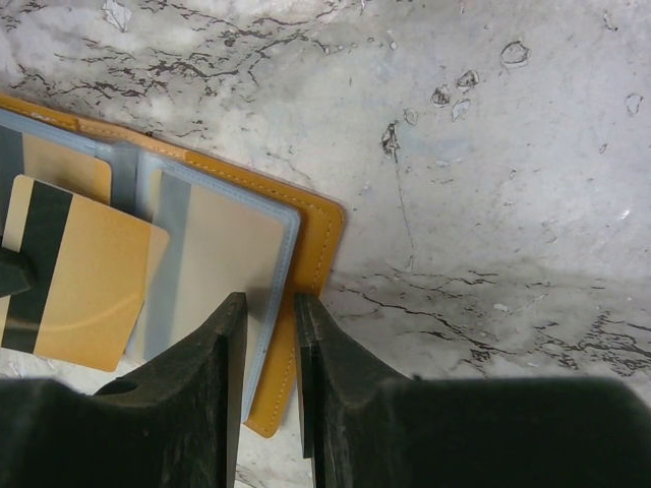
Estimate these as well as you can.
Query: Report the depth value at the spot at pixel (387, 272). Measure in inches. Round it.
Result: 6 in
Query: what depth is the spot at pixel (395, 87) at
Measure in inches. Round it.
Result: 5 in
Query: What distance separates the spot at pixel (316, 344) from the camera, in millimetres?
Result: 97 mm
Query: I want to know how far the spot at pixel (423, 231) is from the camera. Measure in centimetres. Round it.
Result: 13 cm
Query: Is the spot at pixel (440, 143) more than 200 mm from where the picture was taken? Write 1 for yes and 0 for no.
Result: 0
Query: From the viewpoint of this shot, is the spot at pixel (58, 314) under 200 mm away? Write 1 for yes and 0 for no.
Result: 1
